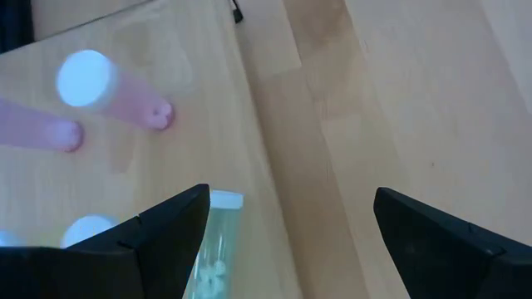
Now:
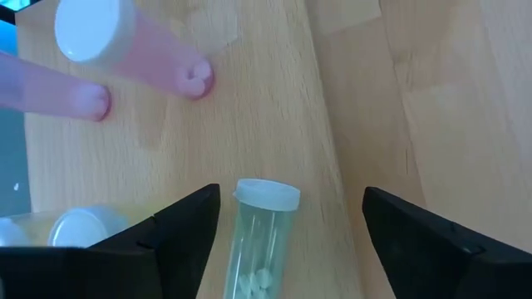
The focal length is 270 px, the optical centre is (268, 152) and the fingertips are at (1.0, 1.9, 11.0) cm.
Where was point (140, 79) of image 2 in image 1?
[117, 117]
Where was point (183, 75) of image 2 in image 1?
[150, 113]
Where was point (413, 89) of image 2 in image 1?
[328, 119]
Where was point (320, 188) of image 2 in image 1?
[259, 194]
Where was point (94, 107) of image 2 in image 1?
[68, 140]
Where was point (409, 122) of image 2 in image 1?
[327, 143]
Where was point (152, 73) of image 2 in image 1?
[128, 112]
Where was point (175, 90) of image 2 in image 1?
[144, 124]
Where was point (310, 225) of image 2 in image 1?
[252, 221]
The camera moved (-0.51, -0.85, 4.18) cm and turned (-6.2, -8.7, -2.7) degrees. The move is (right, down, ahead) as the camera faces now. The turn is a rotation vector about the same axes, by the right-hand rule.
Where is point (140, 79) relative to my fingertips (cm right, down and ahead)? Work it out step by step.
Match in image 1: (117, 117)
Lens distortion: small
With the camera's turn undone = (117, 117) rotated by (6.2, 8.7, 2.7) degrees = (167, 84)
Shift in x = 167 - 140 = 27 px
Pixels from centre = 167 - 268 = -101 px
Depth = (focal length * move right - pixels from centre * move ahead) / shift = (270 * (-0.51) - (-101) * 4.18) / 27 = (-137.7 - (-422.18)) / 27 = 284.48 / 27 = 10.5 cm
Right of the camera = (x - centre x) * depth / focal length = (140 - 268) * 10.5 / 270 = -5.0 cm
Down from the camera = (y - centre y) * depth / focal length = (79 - 152) * 10.5 / 270 = -2.8 cm
Offset = (right, down, depth) - fingertips = (-5.0, -2.8, 10.5) - (1.0, 1.9, 11.0) = (-6.0, -4.7, -0.5) cm
Would the fingertips close on that exact spot? no
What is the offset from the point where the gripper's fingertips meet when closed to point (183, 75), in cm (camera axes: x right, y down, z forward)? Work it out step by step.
Match in image 1: (150, 113)
Lens distortion: small
With the camera's turn undone = (150, 113) rotated by (6.2, 8.7, 2.7) degrees = (197, 81)
Shift in x = 197 - 183 = 14 px
Pixels from centre = 197 - 268 = -71 px
Depth = (focal length * move right - pixels from centre * move ahead) / shift = (270 * (-0.51) - (-71) * 4.18) / 14 = (-137.7 - (-296.78)) / 14 = 159.08 / 14 = 11.4 cm
Right of the camera = (x - centre x) * depth / focal length = (183 - 268) * 11.4 / 270 = -3.6 cm
Down from the camera = (y - centre y) * depth / focal length = (75 - 152) * 11.4 / 270 = -3.3 cm
Offset = (right, down, depth) - fingertips = (-3.6, -3.3, 11.4) - (1.0, 1.9, 11.0) = (-4.6, -5.2, 0.4) cm
Would the fingertips close on that exact spot? no
